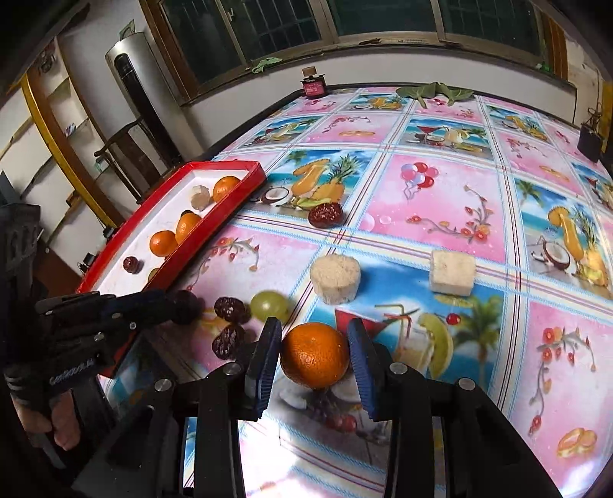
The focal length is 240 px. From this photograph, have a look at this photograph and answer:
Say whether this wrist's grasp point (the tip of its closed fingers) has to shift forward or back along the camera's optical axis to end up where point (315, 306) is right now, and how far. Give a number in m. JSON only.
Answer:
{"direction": "forward", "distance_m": 0.026}

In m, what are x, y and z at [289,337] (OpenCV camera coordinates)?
(-0.011, 0.036, 0.110)

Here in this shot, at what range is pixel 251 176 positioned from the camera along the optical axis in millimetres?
241

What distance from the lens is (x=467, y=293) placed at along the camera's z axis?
0.118m

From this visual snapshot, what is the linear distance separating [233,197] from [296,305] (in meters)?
0.139

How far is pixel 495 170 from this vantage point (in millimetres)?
187

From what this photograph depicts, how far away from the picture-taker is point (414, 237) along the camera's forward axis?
0.547ft

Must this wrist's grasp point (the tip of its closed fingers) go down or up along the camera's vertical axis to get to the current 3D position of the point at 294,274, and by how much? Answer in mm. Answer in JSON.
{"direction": "up", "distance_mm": 29}

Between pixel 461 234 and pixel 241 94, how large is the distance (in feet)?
5.695

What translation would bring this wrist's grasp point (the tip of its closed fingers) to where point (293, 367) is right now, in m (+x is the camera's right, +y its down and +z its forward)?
(-0.010, 0.011, -0.027)

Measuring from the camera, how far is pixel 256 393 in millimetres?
66

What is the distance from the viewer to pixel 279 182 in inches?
10.41

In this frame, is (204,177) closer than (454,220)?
No

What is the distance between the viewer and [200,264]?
0.215 m

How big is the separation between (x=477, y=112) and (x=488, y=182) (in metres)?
0.251

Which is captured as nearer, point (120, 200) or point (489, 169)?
point (489, 169)

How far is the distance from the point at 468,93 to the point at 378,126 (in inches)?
10.70

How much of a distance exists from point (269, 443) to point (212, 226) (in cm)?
19.6

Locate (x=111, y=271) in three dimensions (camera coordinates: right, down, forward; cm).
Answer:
(-31.7, 1.2, 27.1)

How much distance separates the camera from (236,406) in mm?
63

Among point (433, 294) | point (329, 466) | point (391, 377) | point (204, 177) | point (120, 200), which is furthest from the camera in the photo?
point (120, 200)

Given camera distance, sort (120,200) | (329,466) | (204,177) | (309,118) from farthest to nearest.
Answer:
(120,200) > (309,118) > (204,177) > (329,466)

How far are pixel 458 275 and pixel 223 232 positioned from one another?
217 mm

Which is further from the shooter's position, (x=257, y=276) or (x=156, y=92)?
(x=156, y=92)

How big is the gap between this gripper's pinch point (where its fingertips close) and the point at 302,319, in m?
0.024

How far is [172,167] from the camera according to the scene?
1471mm

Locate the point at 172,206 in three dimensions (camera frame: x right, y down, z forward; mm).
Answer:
(-222, -91, 318)
